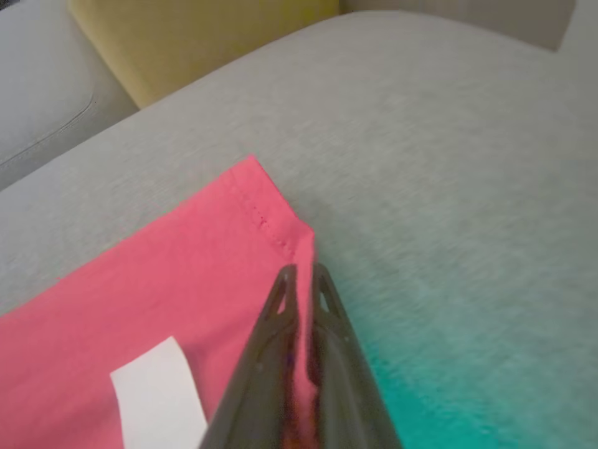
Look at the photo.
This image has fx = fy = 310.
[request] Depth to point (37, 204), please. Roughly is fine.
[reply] 21 cm
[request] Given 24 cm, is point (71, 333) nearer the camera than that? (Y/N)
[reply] Y
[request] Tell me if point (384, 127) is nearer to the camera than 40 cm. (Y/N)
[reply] Y
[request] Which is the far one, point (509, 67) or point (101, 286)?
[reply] point (509, 67)
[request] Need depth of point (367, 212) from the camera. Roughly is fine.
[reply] 14 cm
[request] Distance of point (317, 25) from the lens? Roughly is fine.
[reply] 32 cm
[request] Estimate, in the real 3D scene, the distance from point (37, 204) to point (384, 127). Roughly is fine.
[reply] 24 cm
